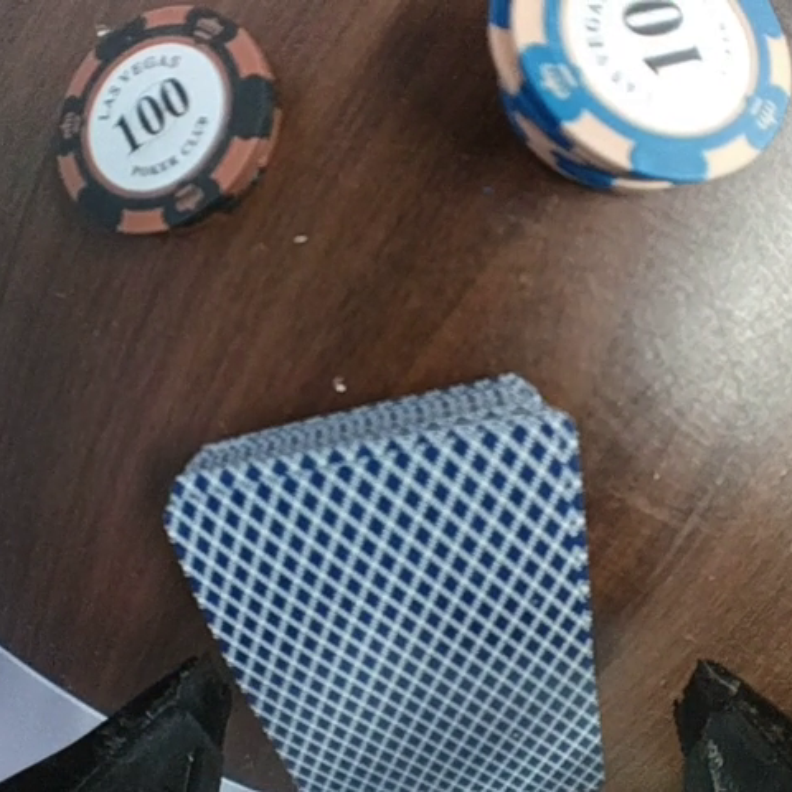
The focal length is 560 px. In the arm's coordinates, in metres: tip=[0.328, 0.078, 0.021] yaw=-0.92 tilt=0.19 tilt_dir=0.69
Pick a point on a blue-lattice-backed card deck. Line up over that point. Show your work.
Blue-lattice-backed card deck: pixel (400, 596)
Where the gripper would land: (451, 700)
Gap right in the image ≈ -0.008 m
Gap up in the image ≈ 0.026 m
Image right, in the arm's axes = (cos(yaw), sin(yaw)) = (cos(-0.92), sin(-0.92)) = (0.606, -0.796)
Image up, in the arm's axes = (-sin(yaw), cos(yaw)) = (0.796, 0.606)
Move = gap right · image right + gap up · image up = -0.008 · (0.606, -0.796) + 0.026 · (0.796, 0.606) = (0.016, 0.022) m
Target = tip + move = (0.328, 0.078) + (0.016, 0.022) = (0.344, 0.100) m
Length of the move = √(0.016² + 0.022²) = 0.027 m
Already lined up (within 0.02 m)? 0.027 ≥ 0.02, so no
